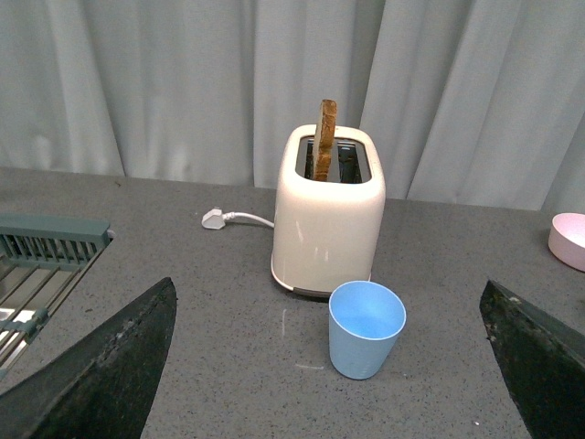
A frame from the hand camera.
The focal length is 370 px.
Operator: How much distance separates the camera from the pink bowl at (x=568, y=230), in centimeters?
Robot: Around 62.9 centimeters
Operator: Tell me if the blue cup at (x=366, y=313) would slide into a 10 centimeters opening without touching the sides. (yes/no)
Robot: Yes
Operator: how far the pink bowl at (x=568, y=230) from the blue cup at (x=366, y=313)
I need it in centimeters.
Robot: Around 45.9 centimeters
